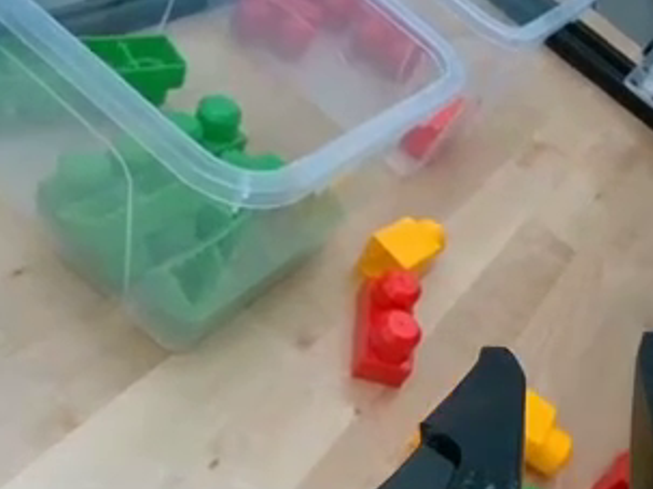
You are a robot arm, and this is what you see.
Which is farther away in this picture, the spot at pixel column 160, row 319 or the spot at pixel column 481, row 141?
The spot at pixel column 481, row 141
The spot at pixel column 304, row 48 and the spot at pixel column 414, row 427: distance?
252 millimeters
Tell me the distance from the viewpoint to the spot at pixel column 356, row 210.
492 millimeters
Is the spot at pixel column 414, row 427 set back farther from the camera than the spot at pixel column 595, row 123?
Nope
